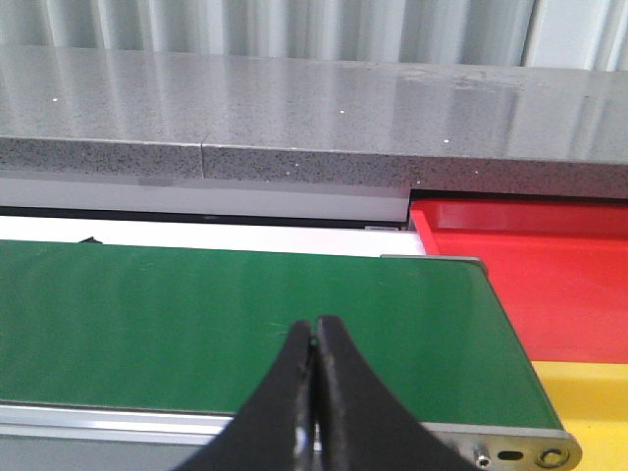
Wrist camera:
Which way should the camera turn, left or right, for the yellow tray seen at x=587, y=392 to leave the frame before whatever is at the centre of the current view does? left
Would the yellow tray seen at x=587, y=392 be cut away before the middle if you cropped the photo bit by bit from its right side? yes
